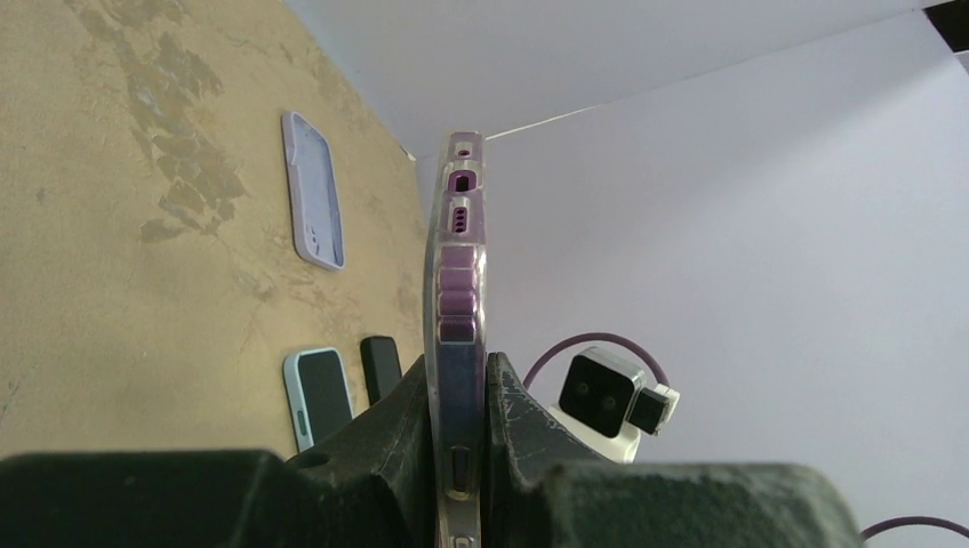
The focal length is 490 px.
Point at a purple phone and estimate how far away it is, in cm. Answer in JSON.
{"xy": [455, 354], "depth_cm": 9.1}
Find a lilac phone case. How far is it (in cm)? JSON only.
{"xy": [318, 227], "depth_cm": 47.6}
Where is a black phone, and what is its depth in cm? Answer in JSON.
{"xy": [378, 347], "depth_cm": 53.2}
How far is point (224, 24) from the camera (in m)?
0.410
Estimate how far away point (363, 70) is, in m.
0.687
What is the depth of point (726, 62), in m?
0.828
